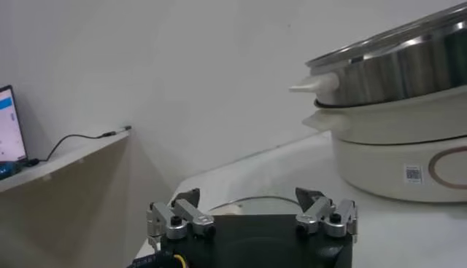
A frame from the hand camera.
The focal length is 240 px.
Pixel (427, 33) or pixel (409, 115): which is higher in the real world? pixel (427, 33)
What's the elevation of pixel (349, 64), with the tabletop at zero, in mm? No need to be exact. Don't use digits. two hundred millimetres
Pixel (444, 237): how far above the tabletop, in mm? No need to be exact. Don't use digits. zero millimetres
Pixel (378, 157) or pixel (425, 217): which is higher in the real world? pixel (378, 157)
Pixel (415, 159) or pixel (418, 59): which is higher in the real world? pixel (418, 59)
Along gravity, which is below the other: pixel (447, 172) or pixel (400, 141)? pixel (447, 172)
